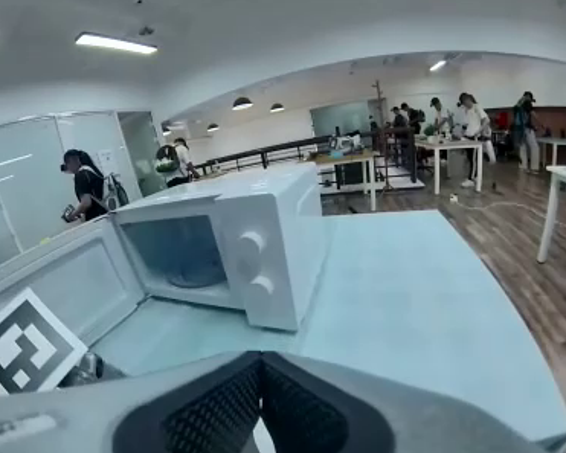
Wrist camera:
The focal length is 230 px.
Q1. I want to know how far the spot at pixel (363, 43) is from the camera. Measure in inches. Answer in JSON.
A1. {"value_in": 114}

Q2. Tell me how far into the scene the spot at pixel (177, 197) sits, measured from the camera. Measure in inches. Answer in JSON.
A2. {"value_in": 16}

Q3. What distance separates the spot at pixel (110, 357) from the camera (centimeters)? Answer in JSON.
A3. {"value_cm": 35}

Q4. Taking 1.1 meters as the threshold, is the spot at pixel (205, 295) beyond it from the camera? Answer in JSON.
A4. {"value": false}

